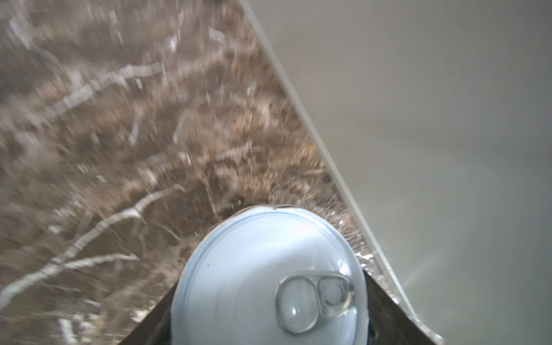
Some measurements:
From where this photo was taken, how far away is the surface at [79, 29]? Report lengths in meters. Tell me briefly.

The range from the camera to the surface at [79, 29] is 0.264 meters.

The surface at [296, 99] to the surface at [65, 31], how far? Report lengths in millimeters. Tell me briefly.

The Euclidean distance from the surface at [296, 99] to the surface at [65, 31] measures 327 millimeters.

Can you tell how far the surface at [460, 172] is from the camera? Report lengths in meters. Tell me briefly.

From the viewpoint of this photo, the surface at [460, 172] is 0.231 meters away.

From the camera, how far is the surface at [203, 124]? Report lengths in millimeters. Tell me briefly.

Along the camera's viewing axis, the surface at [203, 124] is 243 millimeters out.

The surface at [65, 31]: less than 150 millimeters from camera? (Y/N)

N

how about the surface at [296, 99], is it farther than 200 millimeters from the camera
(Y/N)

Y

